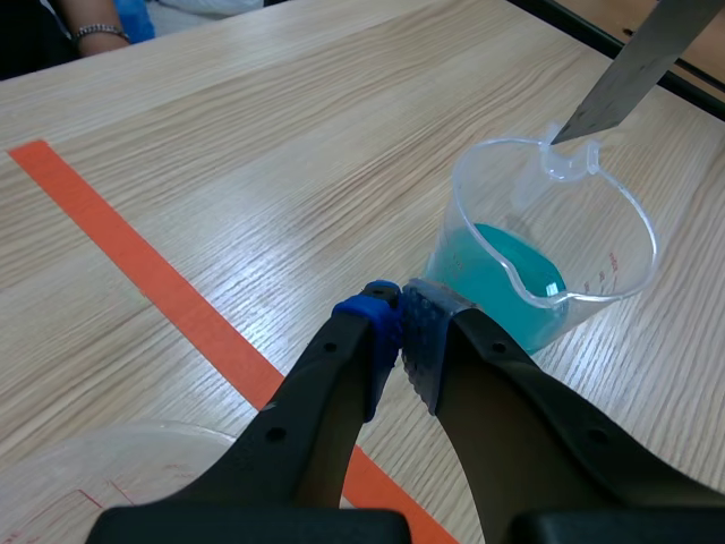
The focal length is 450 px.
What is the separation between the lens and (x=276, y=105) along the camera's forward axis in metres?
0.330

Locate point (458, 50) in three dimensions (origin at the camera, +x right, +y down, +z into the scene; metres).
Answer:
(0.091, -0.228, 0.439)

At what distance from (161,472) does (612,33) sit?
25.32 inches

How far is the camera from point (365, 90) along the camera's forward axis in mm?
366

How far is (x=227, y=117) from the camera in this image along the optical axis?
1.022ft

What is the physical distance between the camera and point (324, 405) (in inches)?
2.83

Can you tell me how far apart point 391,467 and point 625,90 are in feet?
0.575

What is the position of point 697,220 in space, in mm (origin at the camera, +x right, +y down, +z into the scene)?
(270, -49, 360)

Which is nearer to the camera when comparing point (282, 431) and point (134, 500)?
point (282, 431)

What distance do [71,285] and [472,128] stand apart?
305 mm

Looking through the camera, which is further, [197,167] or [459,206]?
[197,167]

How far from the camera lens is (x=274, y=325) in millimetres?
228

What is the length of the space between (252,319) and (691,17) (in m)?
0.207

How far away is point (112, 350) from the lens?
8.01 inches

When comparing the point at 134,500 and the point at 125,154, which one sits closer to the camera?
the point at 134,500

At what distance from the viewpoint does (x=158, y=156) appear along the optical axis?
0.907 ft

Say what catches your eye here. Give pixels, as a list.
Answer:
- blue beaker (549, 255)

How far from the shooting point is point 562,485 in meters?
0.063
